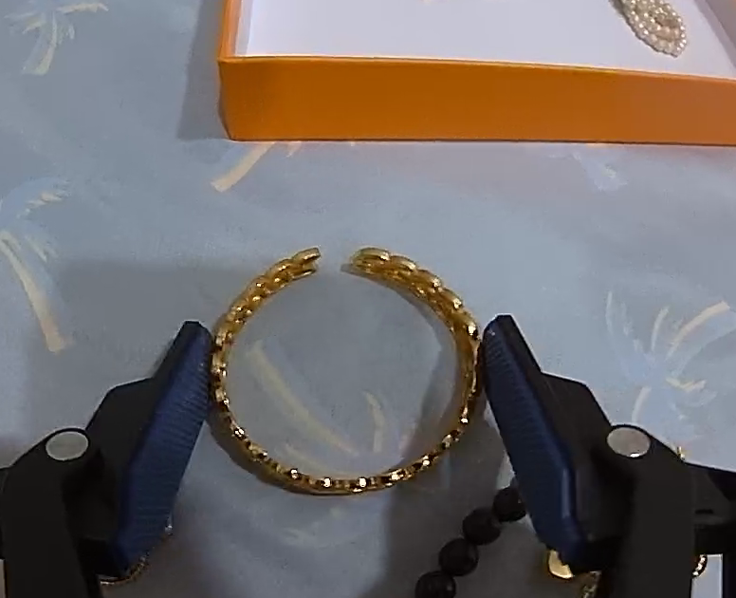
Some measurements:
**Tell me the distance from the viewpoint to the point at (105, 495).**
7.4 centimeters

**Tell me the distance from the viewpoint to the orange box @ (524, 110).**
14.9 centimeters

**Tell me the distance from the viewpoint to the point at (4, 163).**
14.3 centimeters

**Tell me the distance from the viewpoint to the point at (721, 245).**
15.3 centimeters

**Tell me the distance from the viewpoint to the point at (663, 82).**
14.0 centimeters

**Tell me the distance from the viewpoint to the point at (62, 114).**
15.2 centimeters

